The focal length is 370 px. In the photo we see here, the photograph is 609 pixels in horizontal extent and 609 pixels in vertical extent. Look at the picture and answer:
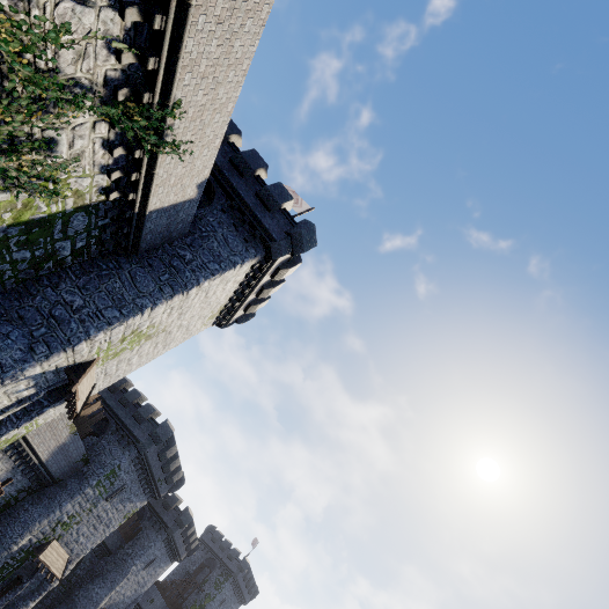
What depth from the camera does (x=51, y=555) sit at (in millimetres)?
32070

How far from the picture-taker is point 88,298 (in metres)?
14.6

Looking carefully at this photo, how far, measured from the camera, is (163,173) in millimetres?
12618

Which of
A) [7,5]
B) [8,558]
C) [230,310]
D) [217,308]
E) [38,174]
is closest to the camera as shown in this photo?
[7,5]

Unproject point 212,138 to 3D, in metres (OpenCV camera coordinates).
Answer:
(-3.22, -5.77, 12.67)

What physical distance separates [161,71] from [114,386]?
1439 inches

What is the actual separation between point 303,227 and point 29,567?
3668cm

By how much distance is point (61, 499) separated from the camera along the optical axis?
3109 cm

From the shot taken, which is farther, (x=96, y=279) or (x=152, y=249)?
(x=152, y=249)

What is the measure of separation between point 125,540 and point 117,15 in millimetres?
54096

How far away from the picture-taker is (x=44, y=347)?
43.5ft

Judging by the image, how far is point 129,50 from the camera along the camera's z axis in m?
8.12

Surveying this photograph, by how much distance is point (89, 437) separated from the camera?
40632mm

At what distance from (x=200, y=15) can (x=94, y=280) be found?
10.6 metres

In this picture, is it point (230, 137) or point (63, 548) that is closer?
point (230, 137)

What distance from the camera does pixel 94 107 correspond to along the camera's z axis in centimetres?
899

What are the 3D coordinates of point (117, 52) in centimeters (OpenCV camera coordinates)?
(-435, -584, 845)

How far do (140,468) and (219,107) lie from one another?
35.6 m

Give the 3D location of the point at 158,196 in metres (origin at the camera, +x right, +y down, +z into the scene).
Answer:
(-5.41, -4.01, 13.56)

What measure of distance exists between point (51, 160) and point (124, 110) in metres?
2.25

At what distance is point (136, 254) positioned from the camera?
1617 centimetres

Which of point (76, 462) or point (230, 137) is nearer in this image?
point (230, 137)

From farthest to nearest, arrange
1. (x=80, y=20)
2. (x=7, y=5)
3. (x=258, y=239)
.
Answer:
1. (x=258, y=239)
2. (x=80, y=20)
3. (x=7, y=5)
